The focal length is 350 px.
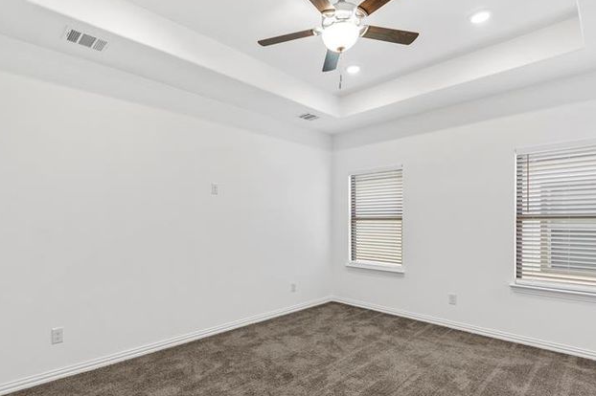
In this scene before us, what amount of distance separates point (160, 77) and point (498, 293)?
13.9ft

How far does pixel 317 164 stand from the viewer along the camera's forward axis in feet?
18.0

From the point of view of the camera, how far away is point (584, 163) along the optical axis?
354 centimetres

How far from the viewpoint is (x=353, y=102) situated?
4735 millimetres

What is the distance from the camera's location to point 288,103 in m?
4.24

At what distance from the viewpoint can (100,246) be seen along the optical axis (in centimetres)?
305

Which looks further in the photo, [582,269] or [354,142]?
[354,142]

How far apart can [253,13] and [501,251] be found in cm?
349

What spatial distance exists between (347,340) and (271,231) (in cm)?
169

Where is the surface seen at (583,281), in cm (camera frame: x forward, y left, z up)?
(346, -273, -82)

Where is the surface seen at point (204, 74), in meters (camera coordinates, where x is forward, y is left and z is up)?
(3.38, 0.91, 1.18)

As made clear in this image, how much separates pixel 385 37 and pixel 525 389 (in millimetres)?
2859

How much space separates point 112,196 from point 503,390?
143 inches

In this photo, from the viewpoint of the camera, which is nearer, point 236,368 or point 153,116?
point 236,368

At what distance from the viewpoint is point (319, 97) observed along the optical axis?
15.0ft

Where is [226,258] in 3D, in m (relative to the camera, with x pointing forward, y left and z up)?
(4.07, 0.86, -0.73)

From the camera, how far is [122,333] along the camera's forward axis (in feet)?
10.3

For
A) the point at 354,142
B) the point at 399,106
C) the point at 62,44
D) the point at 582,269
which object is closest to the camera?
the point at 62,44

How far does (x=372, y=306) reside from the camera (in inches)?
196

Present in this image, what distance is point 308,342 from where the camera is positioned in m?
3.63

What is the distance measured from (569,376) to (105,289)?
4053 millimetres

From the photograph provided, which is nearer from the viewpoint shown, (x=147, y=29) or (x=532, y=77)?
(x=147, y=29)

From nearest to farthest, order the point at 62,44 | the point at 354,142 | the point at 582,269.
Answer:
the point at 62,44 < the point at 582,269 < the point at 354,142
